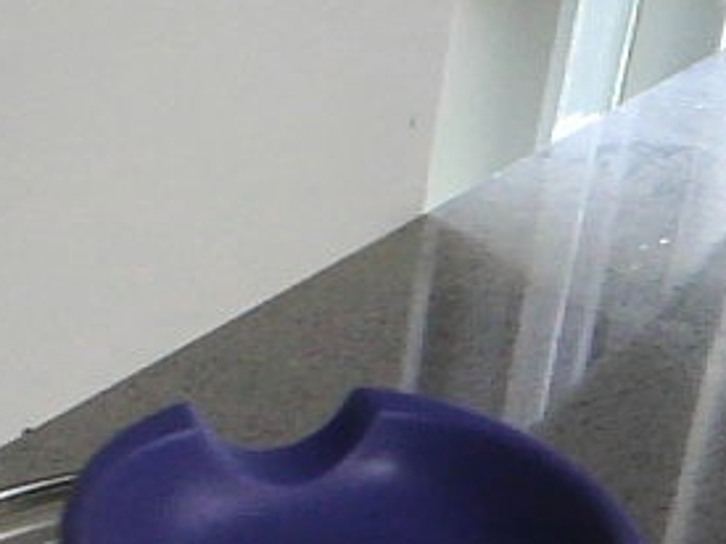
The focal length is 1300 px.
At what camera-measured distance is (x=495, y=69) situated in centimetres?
166.5

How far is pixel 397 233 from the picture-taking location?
2.492 feet

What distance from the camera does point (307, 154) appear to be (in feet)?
2.129

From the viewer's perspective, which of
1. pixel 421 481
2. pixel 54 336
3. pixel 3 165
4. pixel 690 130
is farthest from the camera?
pixel 690 130

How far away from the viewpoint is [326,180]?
674 millimetres

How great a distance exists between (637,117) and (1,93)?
0.718 m

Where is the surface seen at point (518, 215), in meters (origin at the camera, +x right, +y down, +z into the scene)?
(0.097, -0.035, 0.814)

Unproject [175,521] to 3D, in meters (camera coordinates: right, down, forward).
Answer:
(-0.020, 0.026, 0.136)

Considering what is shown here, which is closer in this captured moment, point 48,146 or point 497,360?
point 48,146

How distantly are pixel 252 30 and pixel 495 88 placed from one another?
1131 millimetres

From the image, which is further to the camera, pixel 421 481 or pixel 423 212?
pixel 423 212

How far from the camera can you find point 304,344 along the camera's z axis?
611mm

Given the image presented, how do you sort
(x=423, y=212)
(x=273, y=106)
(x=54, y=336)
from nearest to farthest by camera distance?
(x=54, y=336) → (x=273, y=106) → (x=423, y=212)

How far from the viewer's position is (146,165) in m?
0.531

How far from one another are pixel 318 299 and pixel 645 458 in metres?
0.189

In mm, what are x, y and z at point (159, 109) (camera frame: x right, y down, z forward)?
(-83, -66, 529)

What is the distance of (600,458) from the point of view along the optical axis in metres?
0.550

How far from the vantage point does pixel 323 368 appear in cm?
59.1

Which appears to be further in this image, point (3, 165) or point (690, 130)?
point (690, 130)

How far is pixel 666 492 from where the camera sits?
53.2 cm

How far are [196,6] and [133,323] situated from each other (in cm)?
13.6

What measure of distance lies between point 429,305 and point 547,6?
1.026m

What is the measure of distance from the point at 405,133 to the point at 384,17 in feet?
0.277
